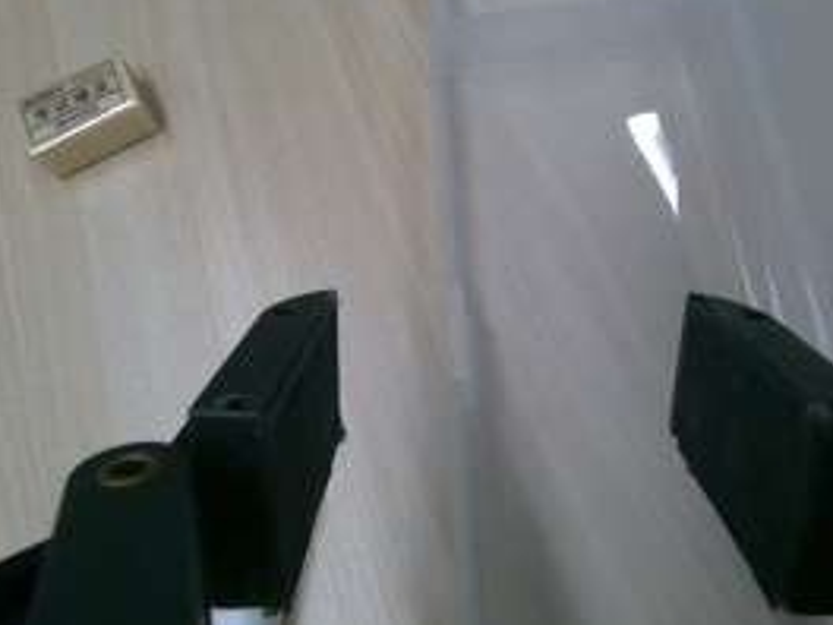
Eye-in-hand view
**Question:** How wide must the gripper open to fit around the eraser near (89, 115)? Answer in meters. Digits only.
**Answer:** 0.032

